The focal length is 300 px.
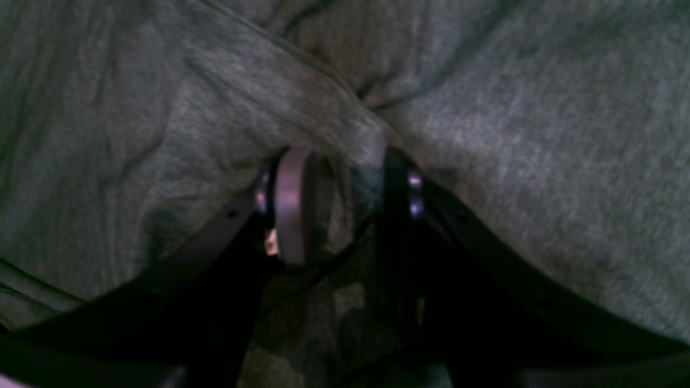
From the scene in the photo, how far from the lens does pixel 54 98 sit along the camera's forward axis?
6.06 inches

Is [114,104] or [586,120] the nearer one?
[586,120]

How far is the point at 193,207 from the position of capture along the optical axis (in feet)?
0.41

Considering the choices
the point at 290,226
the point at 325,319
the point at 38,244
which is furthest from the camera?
the point at 38,244

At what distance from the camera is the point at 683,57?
0.08 m

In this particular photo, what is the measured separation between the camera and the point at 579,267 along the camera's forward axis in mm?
90

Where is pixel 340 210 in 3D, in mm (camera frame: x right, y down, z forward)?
(-2, 6, 103)

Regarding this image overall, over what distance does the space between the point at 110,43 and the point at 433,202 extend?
0.533 feet

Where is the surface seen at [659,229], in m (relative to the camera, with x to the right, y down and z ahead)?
(0.101, 0.011, 0.093)

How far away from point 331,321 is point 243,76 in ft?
0.32

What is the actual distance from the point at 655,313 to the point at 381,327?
0.09 meters

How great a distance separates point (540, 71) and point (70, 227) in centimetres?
24.5

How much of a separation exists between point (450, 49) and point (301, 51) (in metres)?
0.05

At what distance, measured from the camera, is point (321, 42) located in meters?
0.10

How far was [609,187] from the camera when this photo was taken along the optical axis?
0.10m

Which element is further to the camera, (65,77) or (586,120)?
(65,77)

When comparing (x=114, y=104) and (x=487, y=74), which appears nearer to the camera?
(x=487, y=74)

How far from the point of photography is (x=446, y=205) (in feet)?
0.27

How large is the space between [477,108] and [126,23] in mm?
155

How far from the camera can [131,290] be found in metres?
0.06

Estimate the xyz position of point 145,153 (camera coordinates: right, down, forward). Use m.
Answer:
(-0.098, -0.020, 0.144)

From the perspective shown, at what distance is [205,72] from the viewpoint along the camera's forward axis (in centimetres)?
11.0

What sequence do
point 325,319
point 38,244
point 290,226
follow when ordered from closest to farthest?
point 290,226 < point 325,319 < point 38,244
